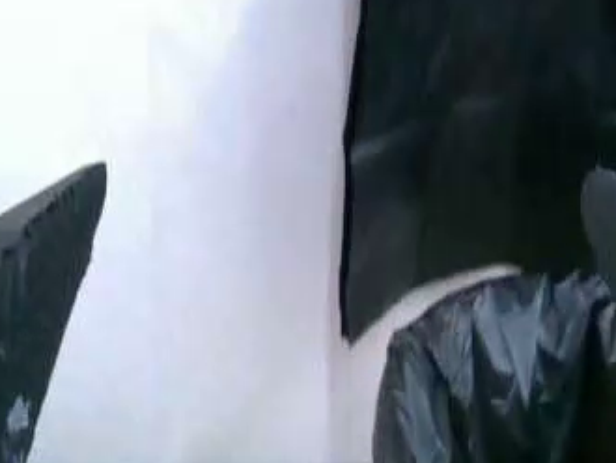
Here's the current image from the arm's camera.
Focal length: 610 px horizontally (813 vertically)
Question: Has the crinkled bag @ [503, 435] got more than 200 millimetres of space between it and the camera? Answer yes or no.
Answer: Yes

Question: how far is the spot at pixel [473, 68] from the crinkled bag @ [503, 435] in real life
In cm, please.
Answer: About 17.9 centimetres

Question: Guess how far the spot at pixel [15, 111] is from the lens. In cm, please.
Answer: About 41.4 centimetres

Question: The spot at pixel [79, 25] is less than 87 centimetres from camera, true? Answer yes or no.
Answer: Yes

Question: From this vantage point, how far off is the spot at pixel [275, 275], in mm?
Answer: About 484 millimetres

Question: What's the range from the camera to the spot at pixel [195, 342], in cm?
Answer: About 49.9 centimetres

